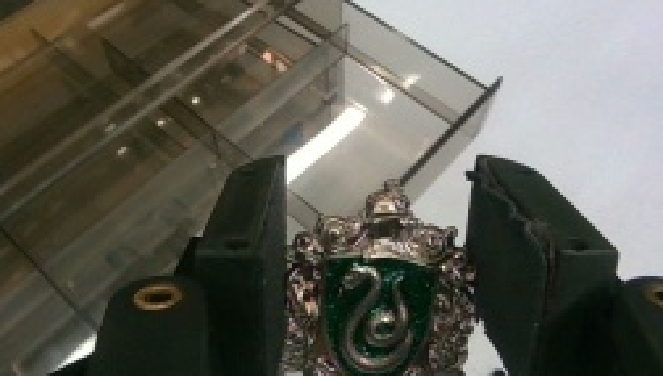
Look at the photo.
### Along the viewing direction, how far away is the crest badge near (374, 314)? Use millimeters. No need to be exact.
83

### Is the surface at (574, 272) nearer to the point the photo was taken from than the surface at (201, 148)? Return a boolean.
true

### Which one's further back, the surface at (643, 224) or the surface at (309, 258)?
surface at (643, 224)

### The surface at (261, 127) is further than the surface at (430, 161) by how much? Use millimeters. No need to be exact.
41

